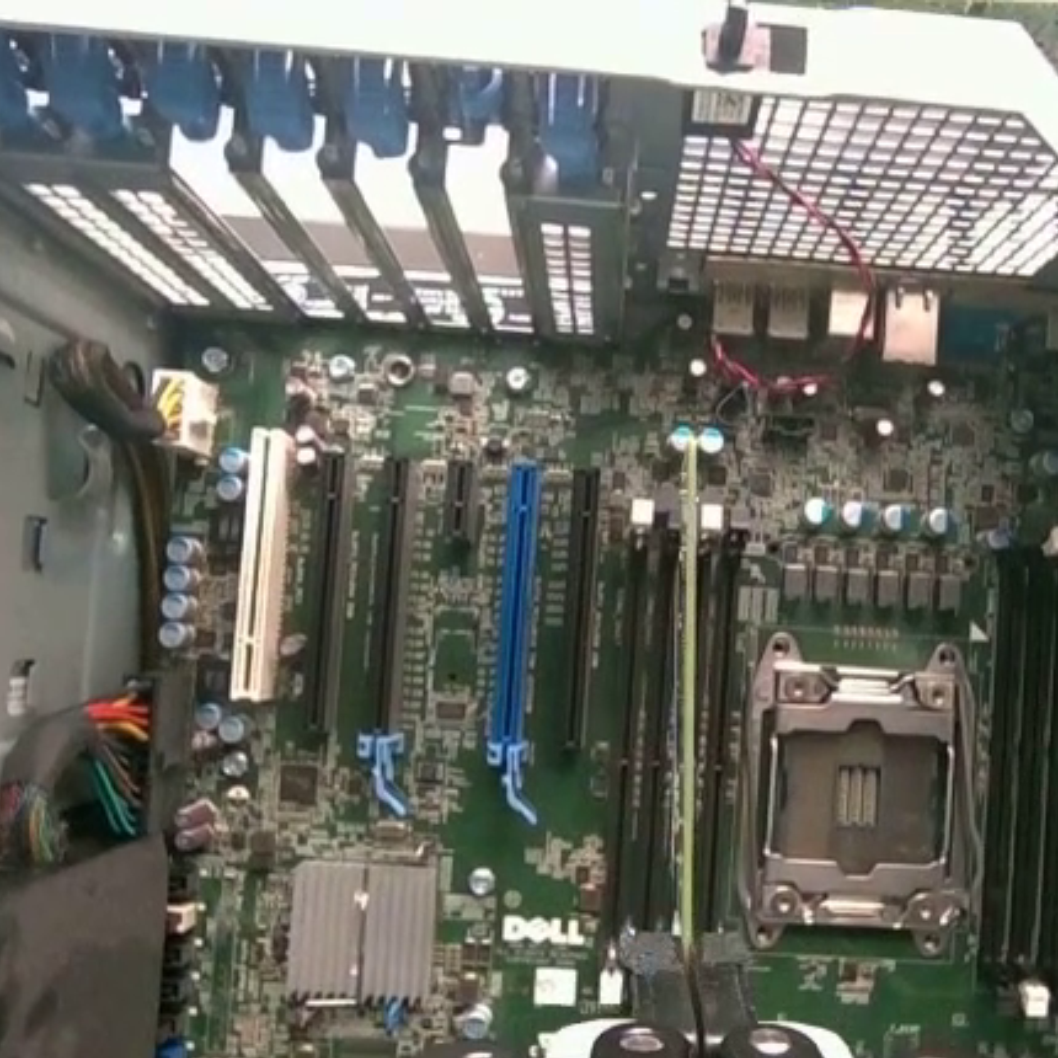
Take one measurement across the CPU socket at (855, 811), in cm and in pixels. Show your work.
True size ~ 8.5 cm
Endpoints: (850, 925), (862, 667)
Size in the image = sqrt((862 - 850)**2 + (925 - 667)**2) = 258 px
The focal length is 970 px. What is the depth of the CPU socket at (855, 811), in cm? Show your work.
Depth = focal length * true size / size in the image = 970 * 8.5 / 258 = 32.0 cm
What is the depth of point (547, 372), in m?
0.33
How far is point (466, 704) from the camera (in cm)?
32.0
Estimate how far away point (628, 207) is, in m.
0.22
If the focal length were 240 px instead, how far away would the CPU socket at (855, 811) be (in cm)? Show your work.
Depth = focal length * true size / size in the image = 240 * 8.5 / 258 = 7.9 cm
